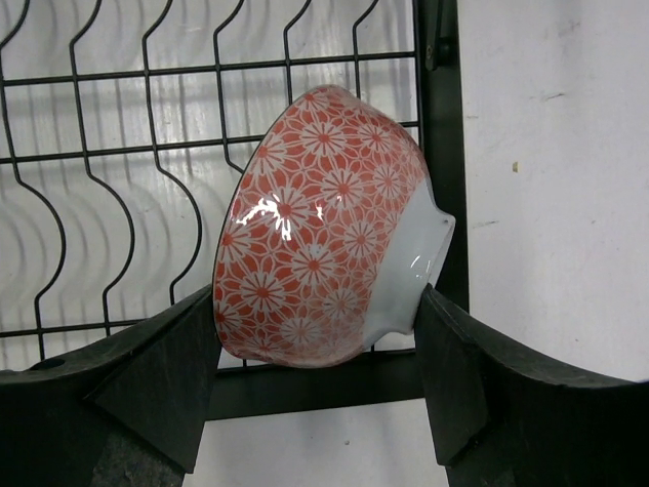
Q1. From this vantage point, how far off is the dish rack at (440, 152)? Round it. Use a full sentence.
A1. Relative to the camera, the dish rack at (440, 152) sits at a depth of 19 cm.

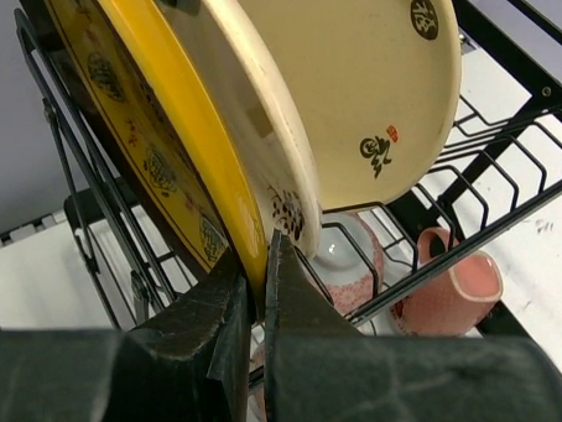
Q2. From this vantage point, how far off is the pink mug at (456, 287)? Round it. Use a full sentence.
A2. Relative to the camera, the pink mug at (456, 287) sits at a depth of 36 cm.

